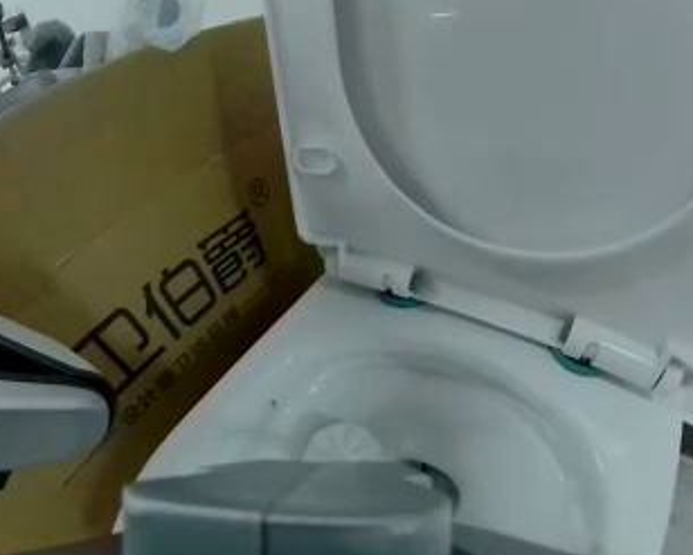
Q: Could you check if the spot at pixel [304, 342] is closer to the camera than 0.5 m? Yes or no?
A: Yes.
Q: How far does the spot at pixel [122, 371] lie from the point of view of this shot? Reply in plain English.
A: Approximately 0.295 m.
Q: the depth at the spot at pixel [397, 347]? Reply in plain English.
A: That's 0.307 m.
